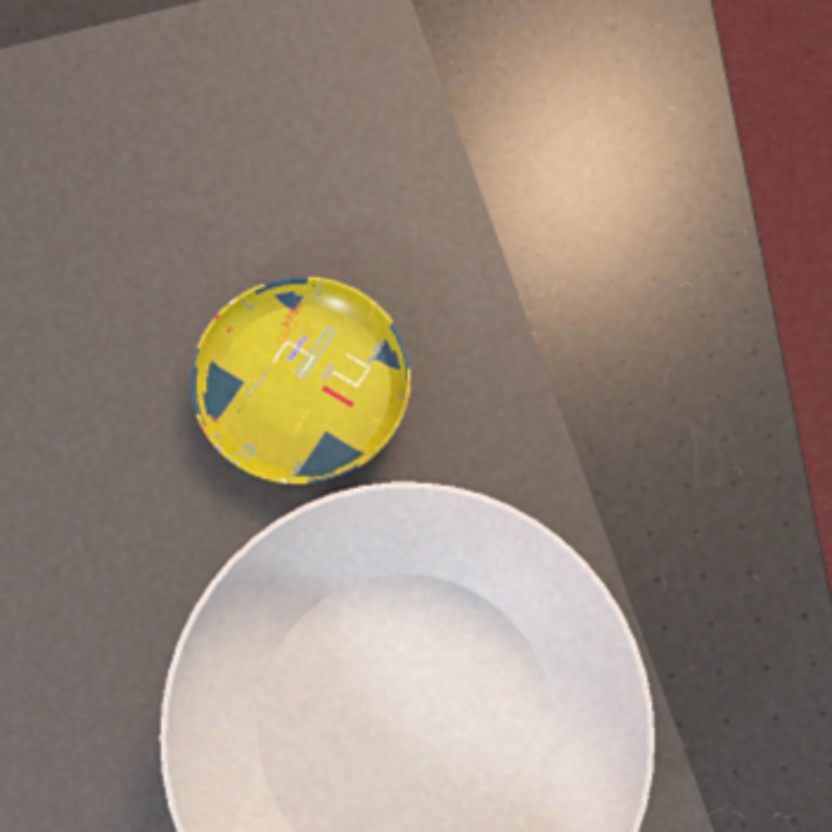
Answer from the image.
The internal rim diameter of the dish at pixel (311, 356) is 85 millimetres.
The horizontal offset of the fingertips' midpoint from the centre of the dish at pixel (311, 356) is 161 millimetres.
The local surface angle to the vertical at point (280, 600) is 50°.
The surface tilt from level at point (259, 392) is 0°.
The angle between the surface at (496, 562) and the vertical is 46°.
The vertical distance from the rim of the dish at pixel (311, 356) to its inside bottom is 11 millimetres.
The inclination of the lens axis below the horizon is 72°.
